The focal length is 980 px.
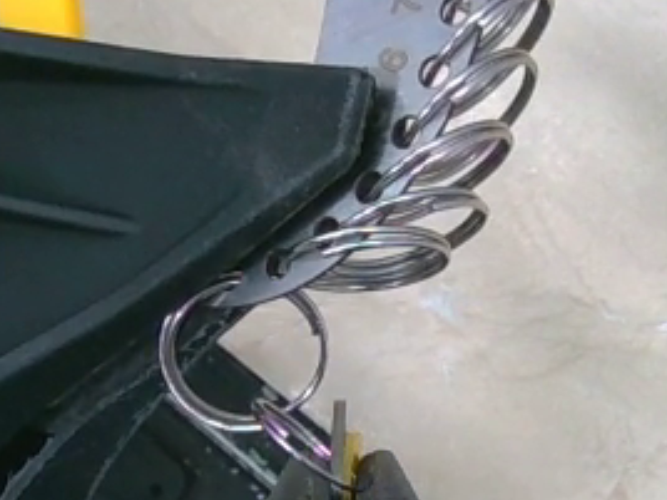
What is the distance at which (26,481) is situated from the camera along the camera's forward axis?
0.511 ft

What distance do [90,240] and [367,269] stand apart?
0.04 m

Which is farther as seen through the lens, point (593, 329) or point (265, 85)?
point (593, 329)

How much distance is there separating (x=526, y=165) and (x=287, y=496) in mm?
267

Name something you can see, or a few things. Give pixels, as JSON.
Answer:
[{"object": "small split ring", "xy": [245, 361]}]

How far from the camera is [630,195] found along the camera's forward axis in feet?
1.17

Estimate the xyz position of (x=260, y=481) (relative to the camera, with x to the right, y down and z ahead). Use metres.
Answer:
(-0.031, 0.098, 0.406)

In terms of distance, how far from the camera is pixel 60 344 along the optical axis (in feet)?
0.43

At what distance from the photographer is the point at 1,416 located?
5.49 inches

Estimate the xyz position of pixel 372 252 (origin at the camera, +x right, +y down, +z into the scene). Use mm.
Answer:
(5, 1, 132)

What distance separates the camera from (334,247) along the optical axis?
127 millimetres

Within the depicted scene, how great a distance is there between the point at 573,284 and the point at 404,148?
253mm

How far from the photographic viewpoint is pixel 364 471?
0.13 meters

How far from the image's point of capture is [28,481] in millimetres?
156

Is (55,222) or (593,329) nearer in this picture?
(55,222)

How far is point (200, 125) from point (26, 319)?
38 millimetres

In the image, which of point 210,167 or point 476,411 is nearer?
point 210,167

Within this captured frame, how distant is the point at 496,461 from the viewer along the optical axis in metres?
0.37
